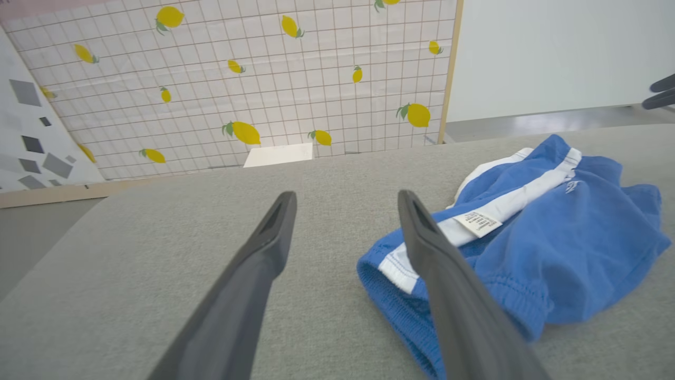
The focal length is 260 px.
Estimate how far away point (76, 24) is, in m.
0.659
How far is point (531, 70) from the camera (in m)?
0.985
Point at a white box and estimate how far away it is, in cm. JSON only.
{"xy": [279, 154], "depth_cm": 86.6}
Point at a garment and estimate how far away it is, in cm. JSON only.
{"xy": [553, 248], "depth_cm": 17.3}
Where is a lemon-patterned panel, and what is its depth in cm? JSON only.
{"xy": [253, 79], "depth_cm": 78.1}
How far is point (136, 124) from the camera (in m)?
0.837
